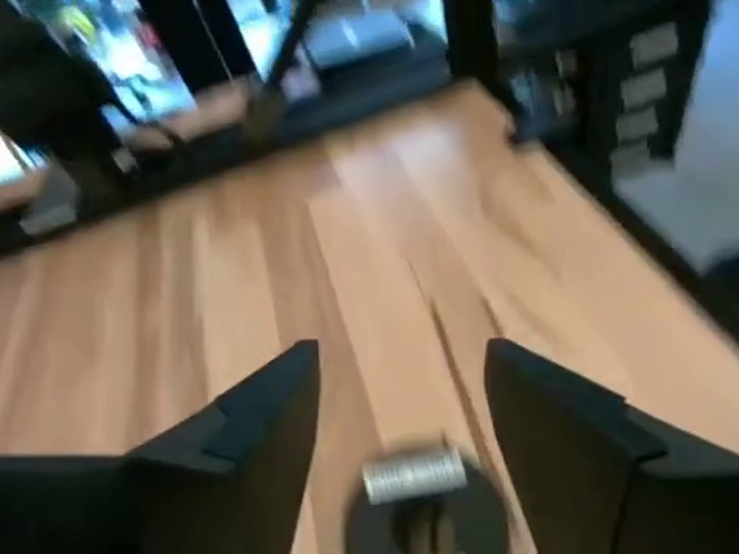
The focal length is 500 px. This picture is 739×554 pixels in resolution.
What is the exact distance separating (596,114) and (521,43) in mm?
131

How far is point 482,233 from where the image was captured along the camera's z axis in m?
0.345

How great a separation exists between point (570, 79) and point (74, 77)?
45.0cm

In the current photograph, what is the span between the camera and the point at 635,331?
0.270 meters

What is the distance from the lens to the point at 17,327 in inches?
15.98

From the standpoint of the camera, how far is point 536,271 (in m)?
0.312

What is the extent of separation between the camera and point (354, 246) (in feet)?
1.205

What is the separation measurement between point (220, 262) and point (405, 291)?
0.158 m

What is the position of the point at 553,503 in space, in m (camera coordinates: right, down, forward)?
(0.029, 0.036, 0.079)

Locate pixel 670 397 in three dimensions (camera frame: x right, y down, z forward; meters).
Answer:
(0.146, 0.059, 0.242)

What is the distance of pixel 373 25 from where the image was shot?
21.72 inches

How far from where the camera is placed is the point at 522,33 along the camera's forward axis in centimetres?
46.6

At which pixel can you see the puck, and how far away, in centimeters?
[425, 491], 24.0 centimeters

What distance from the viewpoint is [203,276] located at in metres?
0.389

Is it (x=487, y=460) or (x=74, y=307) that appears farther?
(x=74, y=307)

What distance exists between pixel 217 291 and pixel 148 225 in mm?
134

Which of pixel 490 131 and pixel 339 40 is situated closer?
pixel 490 131

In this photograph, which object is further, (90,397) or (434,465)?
(90,397)
